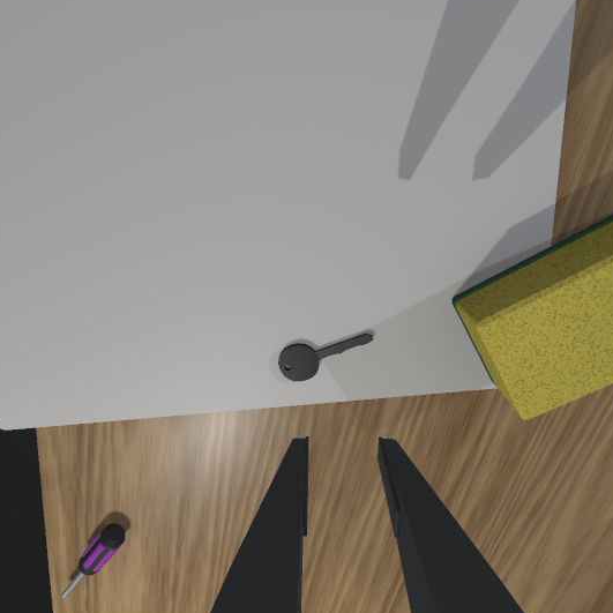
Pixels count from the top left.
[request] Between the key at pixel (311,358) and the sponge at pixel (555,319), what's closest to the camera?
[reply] sponge
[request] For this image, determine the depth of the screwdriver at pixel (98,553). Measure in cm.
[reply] 26.3
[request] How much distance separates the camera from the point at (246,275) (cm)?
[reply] 20.5
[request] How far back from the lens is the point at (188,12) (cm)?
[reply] 16.4
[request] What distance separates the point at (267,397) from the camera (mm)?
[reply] 233
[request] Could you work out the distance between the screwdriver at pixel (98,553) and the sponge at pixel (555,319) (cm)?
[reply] 32.1
